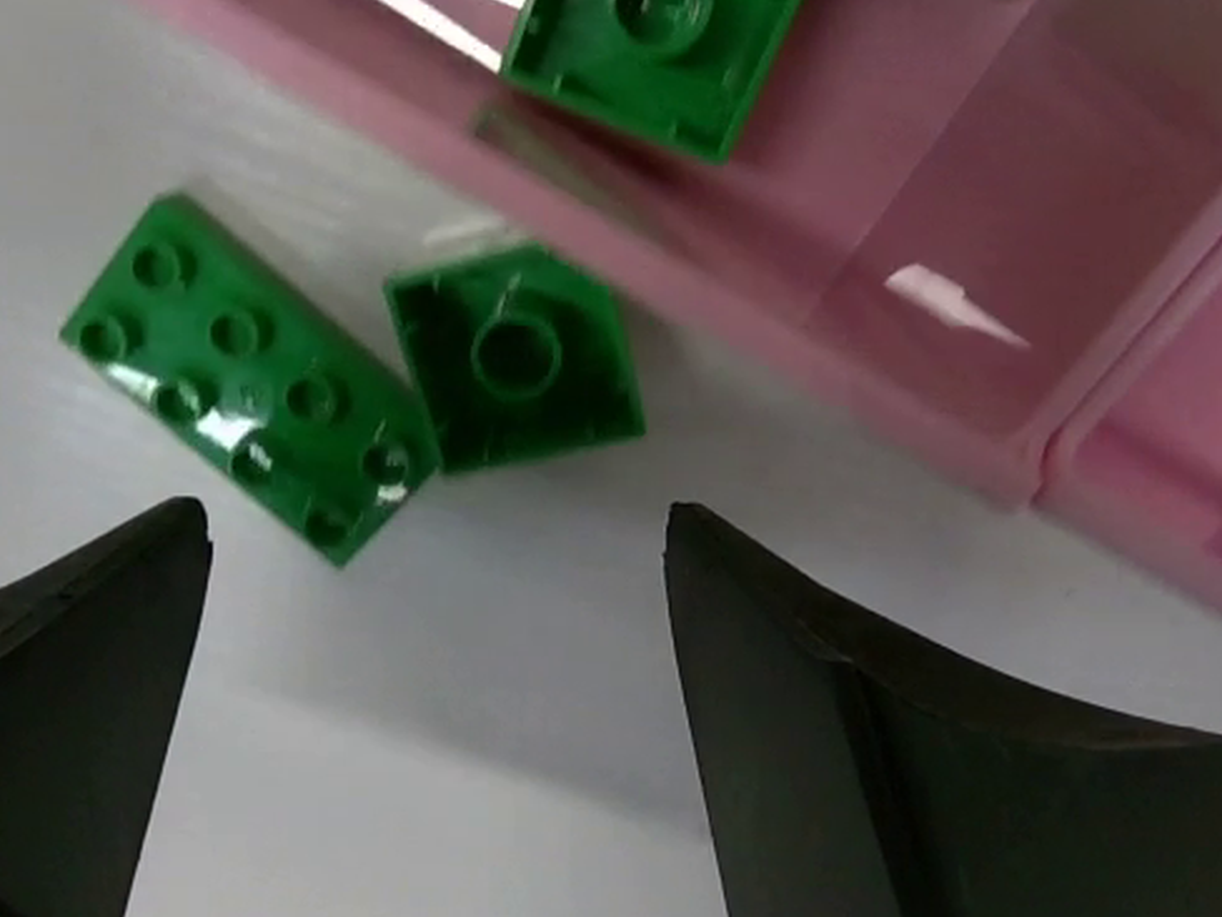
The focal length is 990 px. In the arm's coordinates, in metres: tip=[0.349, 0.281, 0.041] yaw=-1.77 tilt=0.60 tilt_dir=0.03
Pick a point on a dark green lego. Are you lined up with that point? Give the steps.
Dark green lego: at (517, 354)
Where the gripper would land if lowered vertically: (459, 468)
Error right in the picture ≈ 0.012 m
Error up in the picture ≈ 0.026 m
Picture right, in the arm's axes = (cos(yaw), sin(yaw)) = (cos(-1.77), sin(-1.77)) = (-0.198, -0.980)
Picture up, in the arm's axes = (-sin(yaw), cos(yaw)) = (0.980, -0.198)
Move = error right × picture right + error up × picture up = 0.012 × (-0.198, -0.980) + 0.026 × (0.980, -0.198) = (0.023, -0.017) m
Goal = tip + move = (0.349, 0.281) + (0.023, -0.017) = (0.372, 0.264) m
Length of the move = √(0.023² + (-0.017)²) = 0.029 m
Lined up (within 0.02 m)? 0.029 ≥ 0.02, so no
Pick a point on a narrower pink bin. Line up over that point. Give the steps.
Narrower pink bin: at (975, 229)
Where the gripper would land if lowered vertically: (459, 468)
Error right in the picture ≈ 0.079 m
Error up in the picture ≈ 0.043 m
Picture right, in the arm's axes = (cos(yaw), sin(yaw)) = (cos(-1.77), sin(-1.77)) = (-0.198, -0.980)
Picture up, in the arm's axes = (-sin(yaw), cos(yaw)) = (0.980, -0.198)
Move = error right × picture right + error up × picture up = 0.079 × (-0.198, -0.980) + 0.043 × (0.980, -0.198) = (0.026, -0.086) m
Goal = tip + move = (0.349, 0.281) + (0.026, -0.086) = (0.375, 0.195) m
Length of the move = √(0.026² + (-0.086)²) = 0.090 m
Already lined up (within 0.02 m)? 0.090 ≥ 0.02, so no
